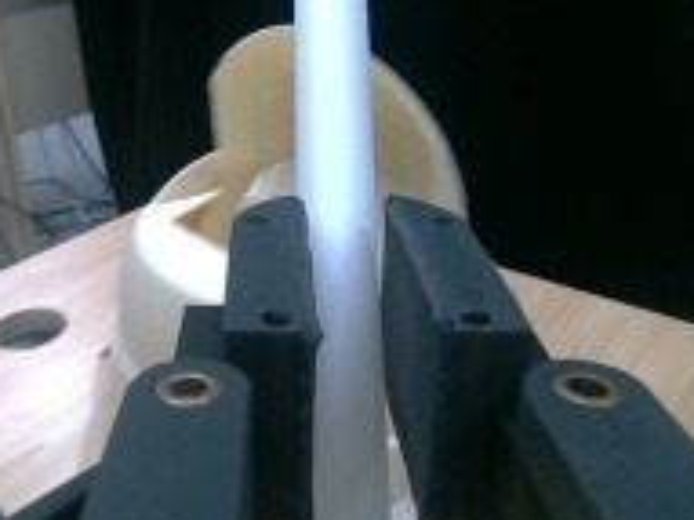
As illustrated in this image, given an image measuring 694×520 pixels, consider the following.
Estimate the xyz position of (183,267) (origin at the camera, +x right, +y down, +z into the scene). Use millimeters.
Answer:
(-47, 2, 221)

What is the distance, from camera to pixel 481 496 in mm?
84

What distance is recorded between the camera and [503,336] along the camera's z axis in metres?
0.078

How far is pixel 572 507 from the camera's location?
64 millimetres

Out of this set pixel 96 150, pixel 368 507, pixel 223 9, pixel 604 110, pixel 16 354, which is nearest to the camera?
pixel 368 507

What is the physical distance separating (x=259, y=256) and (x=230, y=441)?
3.3cm

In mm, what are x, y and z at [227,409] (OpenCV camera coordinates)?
(-10, 13, 67)

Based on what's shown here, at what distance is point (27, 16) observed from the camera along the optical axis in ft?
4.912

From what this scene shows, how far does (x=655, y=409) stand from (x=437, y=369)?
0.019 metres

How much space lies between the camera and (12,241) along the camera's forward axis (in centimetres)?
163.7

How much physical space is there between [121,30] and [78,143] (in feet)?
2.511

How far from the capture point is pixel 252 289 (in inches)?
3.32

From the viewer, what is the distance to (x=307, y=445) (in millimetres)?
81

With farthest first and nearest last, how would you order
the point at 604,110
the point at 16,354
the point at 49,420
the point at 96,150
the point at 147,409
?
the point at 96,150 > the point at 604,110 > the point at 16,354 > the point at 49,420 > the point at 147,409

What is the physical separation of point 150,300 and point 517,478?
158mm

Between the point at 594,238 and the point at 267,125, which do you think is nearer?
the point at 267,125

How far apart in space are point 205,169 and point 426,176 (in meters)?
0.081

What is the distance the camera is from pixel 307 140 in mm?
133

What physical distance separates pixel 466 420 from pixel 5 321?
47.8 centimetres

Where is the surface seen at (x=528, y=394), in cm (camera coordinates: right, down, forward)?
(1.6, 1.2, 7.4)

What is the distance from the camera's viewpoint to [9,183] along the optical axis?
1582 mm

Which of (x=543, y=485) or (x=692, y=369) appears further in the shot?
(x=692, y=369)

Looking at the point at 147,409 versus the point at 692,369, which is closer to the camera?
the point at 147,409
